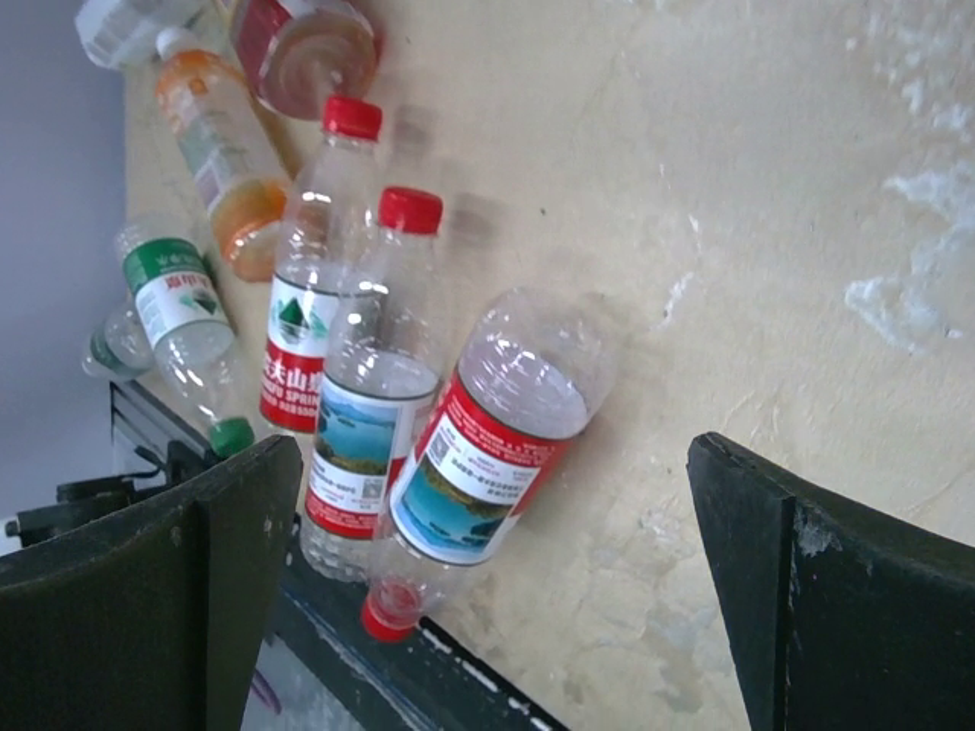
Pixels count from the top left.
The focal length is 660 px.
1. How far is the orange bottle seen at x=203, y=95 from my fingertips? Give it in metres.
0.413 m, roughly.
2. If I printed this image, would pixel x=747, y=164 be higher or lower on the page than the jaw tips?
Pixel x=747, y=164 is higher in the image.
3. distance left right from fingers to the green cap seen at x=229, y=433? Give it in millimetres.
Approximately 206 mm to the left.
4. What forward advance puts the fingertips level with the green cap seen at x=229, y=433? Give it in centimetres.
About 20.0 cm, forward only.
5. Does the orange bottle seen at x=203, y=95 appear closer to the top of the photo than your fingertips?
Yes.
